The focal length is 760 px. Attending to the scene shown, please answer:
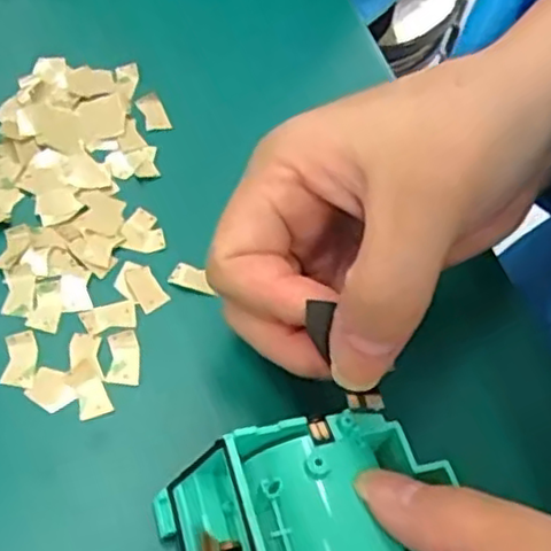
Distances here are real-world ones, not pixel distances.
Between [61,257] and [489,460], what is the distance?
173 millimetres

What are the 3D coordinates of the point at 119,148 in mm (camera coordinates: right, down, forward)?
(-67, -55, 322)

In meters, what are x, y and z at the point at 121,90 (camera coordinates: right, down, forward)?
(-0.070, -0.083, 0.337)

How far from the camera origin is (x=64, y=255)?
28.4 cm

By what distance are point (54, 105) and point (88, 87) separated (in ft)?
0.061

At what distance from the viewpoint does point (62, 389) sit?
0.834 feet

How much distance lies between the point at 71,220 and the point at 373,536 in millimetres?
164

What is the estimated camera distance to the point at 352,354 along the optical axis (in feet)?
0.708

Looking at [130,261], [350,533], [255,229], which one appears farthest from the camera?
[130,261]

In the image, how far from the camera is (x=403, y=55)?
815 mm

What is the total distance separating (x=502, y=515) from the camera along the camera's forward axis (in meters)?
0.197

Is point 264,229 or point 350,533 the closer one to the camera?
point 350,533

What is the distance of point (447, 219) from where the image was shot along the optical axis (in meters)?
0.210

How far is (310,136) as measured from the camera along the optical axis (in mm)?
233

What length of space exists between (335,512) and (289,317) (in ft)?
0.188

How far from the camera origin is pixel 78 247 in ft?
0.939

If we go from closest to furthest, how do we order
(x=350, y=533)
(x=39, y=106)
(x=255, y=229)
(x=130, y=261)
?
(x=350, y=533)
(x=255, y=229)
(x=130, y=261)
(x=39, y=106)

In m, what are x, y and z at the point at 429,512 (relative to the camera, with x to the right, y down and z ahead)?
(0.039, 0.061, 0.202)

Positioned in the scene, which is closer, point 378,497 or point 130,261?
point 378,497

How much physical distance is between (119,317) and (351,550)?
0.119 meters

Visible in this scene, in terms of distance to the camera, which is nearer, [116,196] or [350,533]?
[350,533]

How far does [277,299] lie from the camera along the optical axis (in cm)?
22.8

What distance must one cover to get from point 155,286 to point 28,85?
0.383 ft
